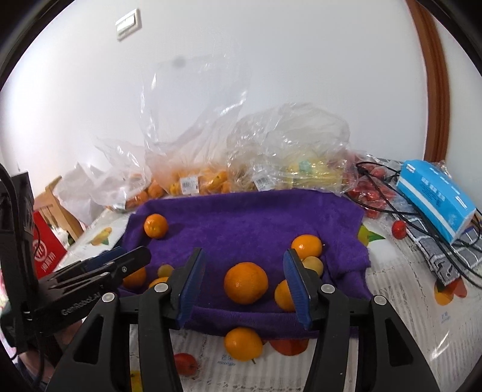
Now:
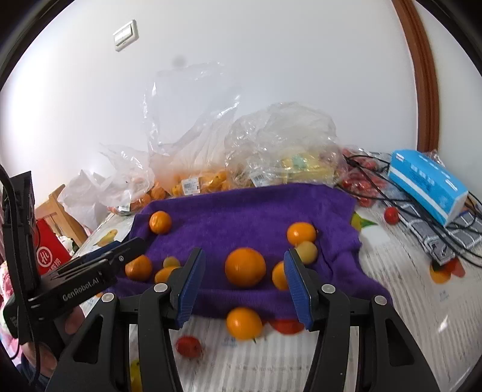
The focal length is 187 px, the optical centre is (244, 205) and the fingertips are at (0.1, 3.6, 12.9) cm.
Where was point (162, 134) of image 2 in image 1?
[161, 130]
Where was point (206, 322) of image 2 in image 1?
[202, 339]
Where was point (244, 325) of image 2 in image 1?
[244, 348]
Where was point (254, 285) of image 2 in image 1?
[255, 302]
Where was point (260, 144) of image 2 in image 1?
[268, 148]
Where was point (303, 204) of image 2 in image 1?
[309, 212]
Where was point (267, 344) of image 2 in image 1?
[266, 364]
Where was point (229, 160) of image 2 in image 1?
[231, 161]
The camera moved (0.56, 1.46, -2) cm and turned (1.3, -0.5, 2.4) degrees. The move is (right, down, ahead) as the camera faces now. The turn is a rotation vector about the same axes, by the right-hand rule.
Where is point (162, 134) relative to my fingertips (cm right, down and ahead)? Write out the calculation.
Match in image 1: (161, 130)
Lens distortion: too large to triangulate
Estimated depth ≈ 22.9 cm
Right of the camera ≈ -11.4 cm
Down from the camera ≈ -9.9 cm
Offset = (right, down, depth) − fingertips = (-11.4, -9.9, 22.9) − (0.1, 3.6, 12.9) = (-11.5, -13.5, 10.0) cm
Between the fingers? no
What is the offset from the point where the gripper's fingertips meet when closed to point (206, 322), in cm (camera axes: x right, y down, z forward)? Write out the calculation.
Match in image 1: (202, 339)
Lens distortion: too large to triangulate
Estimated depth ≈ 16.7 cm
Right of the camera ≈ -4.0 cm
Down from the camera ≈ 12.4 cm
Offset = (right, down, depth) − fingertips = (-4.0, 12.4, 16.7) − (0.1, 3.6, 12.9) = (-4.1, 8.8, 3.8) cm
Between the fingers? no
